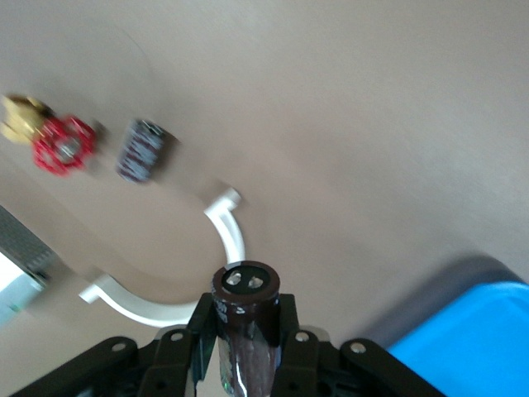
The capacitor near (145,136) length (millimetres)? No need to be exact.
51
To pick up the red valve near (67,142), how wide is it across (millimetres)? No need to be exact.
40
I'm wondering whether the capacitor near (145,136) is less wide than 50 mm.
yes
